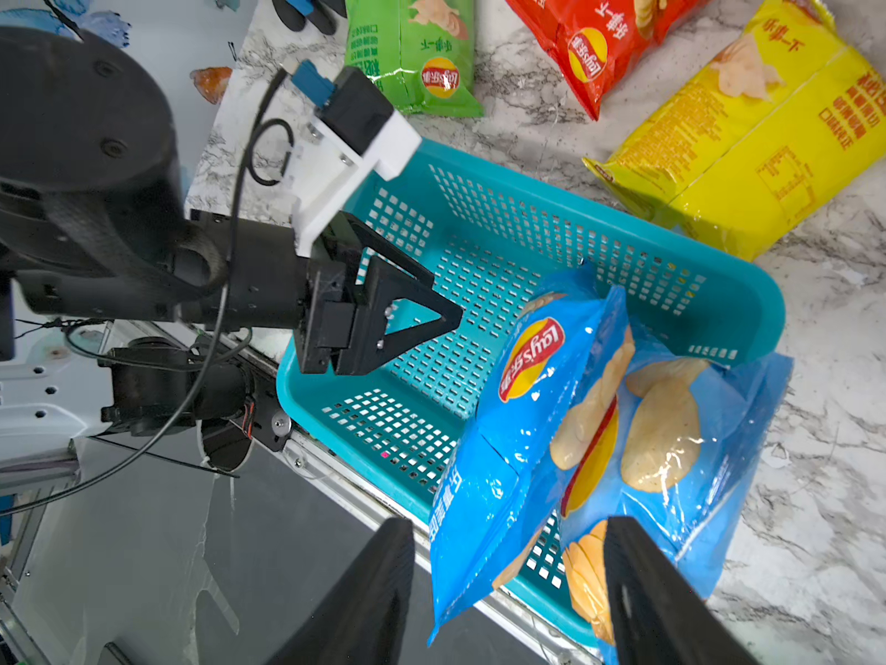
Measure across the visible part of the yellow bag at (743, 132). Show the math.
Real size ≈ 13.5 cm
Edges: (696, 75), (810, 213)
Apparent size = sqrt((810 - 696)^2 + (213 - 75)^2) = 179 px
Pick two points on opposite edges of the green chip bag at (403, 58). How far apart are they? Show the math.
Real size ≈ 13.6 cm
Edges: (345, 58), (473, 58)
Apparent size = 473 - 345 = 128 px
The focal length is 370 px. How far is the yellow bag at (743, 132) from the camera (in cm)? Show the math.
Depth = focal length * real size / apparent size = 370 * 13.5 / 179 = 27.9 cm
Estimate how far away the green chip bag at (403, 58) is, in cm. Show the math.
Depth = focal length * real size / apparent size = 370 * 13.6 / 128 = 39.3 cm
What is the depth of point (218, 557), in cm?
47.8
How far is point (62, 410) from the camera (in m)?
0.31
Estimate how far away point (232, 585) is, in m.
0.47
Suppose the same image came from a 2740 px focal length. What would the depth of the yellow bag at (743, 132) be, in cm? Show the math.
Depth = focal length * real size / apparent size = 2740 * 13.5 / 179 = 206.6 cm
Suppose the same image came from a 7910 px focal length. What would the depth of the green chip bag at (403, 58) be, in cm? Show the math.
Depth = focal length * real size / apparent size = 7910 * 13.6 / 128 = 840.4 cm
